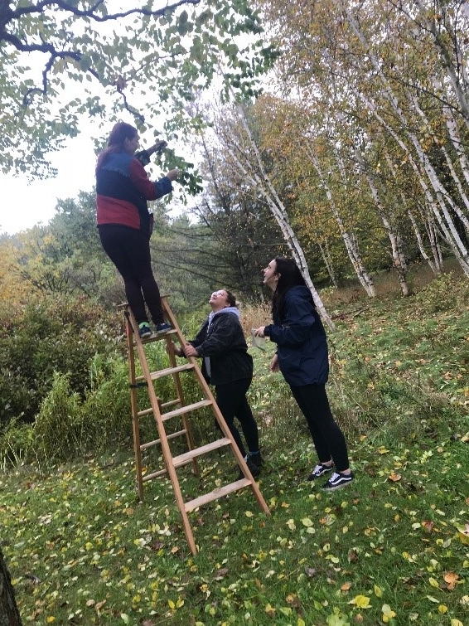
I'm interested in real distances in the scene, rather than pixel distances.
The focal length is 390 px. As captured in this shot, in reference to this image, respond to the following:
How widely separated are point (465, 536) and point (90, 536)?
3203mm

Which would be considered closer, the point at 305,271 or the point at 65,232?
the point at 305,271

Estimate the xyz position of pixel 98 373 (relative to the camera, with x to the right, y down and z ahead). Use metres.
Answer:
(-2.37, 1.05, 6.73)

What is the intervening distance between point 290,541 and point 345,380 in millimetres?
2719

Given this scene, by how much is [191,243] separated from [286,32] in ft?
34.1

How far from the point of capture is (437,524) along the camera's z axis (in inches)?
105

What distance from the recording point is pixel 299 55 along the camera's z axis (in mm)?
9289

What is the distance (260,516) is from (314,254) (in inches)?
651

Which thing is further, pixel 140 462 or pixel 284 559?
pixel 140 462

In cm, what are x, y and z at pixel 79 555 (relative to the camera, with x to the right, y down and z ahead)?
(-137, 215, 342)

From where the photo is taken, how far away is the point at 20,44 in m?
3.68

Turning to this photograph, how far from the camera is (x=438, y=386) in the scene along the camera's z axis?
468 centimetres

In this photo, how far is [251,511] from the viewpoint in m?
3.43

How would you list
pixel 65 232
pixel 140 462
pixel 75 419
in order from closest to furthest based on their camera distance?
pixel 140 462
pixel 75 419
pixel 65 232

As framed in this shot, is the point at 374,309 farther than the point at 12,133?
Yes

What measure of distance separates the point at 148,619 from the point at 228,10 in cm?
512

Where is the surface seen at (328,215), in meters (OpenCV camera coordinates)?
(3.43, -3.57, 14.11)

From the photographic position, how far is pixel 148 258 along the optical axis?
11.0ft

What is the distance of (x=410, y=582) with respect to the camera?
7.47 ft

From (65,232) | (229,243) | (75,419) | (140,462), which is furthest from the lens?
(65,232)

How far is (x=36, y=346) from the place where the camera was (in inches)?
322

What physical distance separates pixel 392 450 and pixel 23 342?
24.6 feet

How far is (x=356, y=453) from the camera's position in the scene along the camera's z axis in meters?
3.88
